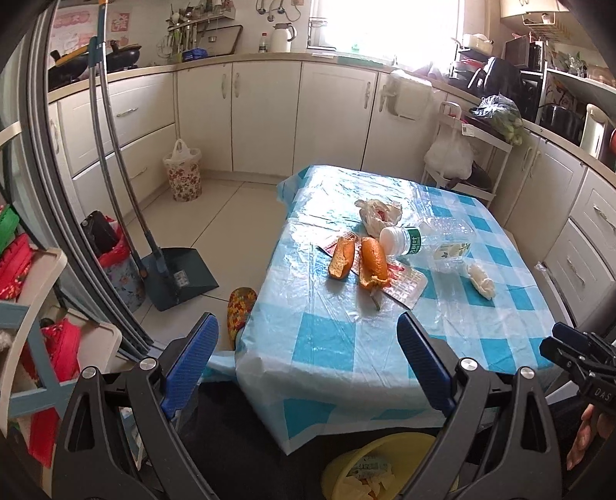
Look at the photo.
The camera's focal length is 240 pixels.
* **the orange peels at 372,259 distance to camera:** 27.8 cm
* **the spot at pixel 201,59 distance to camera:** 88.0 cm
* **the spot at pixel 163,140 distance to camera:** 107.0 cm
* **the spot at pixel 312,428 distance to camera:** 21.2 cm
* **the spot at pixel 437,318 distance to camera:** 24.4 cm
* **the spot at pixel 187,352 distance to camera:** 7.6 cm
